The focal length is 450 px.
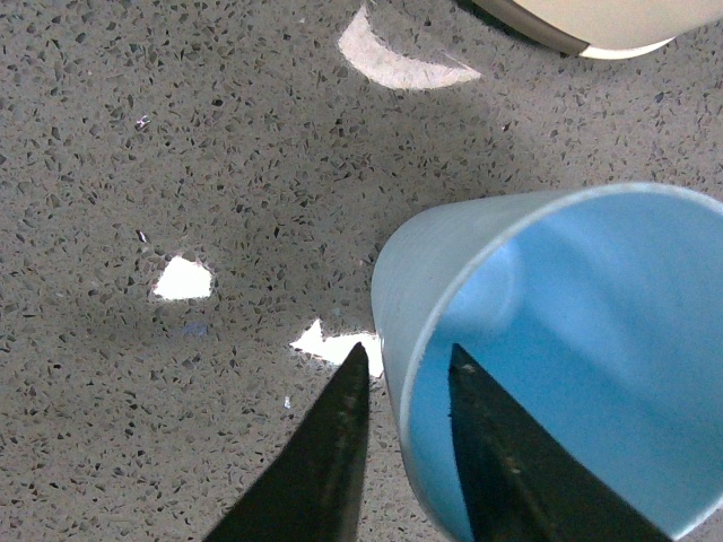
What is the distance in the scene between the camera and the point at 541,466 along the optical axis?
0.07 metres

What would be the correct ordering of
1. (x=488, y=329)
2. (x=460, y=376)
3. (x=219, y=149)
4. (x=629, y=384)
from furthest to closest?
(x=488, y=329)
(x=219, y=149)
(x=629, y=384)
(x=460, y=376)

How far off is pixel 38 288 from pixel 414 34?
13.7 cm

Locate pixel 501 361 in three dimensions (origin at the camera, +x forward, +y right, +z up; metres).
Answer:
(0.147, 0.046, -0.028)

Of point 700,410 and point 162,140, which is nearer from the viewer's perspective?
point 700,410

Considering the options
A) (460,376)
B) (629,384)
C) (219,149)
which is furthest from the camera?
(219,149)

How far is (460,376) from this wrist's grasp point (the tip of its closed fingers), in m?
0.02

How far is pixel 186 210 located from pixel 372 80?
2.78 inches

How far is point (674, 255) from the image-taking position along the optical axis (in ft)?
0.31

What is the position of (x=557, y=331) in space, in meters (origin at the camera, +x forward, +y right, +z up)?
(0.138, 0.060, -0.016)

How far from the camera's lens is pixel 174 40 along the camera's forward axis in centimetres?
12.7

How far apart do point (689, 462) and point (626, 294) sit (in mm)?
40

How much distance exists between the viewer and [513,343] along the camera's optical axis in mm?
150

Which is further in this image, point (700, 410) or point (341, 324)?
point (341, 324)

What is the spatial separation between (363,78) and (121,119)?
0.07m

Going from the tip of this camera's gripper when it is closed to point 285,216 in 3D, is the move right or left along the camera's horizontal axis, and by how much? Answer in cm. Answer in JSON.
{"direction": "left", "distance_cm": 3.4}

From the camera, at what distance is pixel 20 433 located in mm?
133

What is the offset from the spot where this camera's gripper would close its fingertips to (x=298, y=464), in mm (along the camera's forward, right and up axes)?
(-37, -19, -9)

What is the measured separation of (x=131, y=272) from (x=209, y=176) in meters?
0.04

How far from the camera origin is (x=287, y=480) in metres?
0.06

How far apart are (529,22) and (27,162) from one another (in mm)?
148

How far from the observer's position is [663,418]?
0.10m

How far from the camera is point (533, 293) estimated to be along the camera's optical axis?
0.493 feet

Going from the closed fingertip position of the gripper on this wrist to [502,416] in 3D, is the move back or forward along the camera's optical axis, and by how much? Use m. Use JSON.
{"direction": "back", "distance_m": 0.027}

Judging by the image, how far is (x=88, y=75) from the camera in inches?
4.85

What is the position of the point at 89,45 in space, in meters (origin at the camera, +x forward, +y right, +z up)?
(0.122, -0.074, 0.064)

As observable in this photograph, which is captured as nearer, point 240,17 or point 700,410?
point 700,410
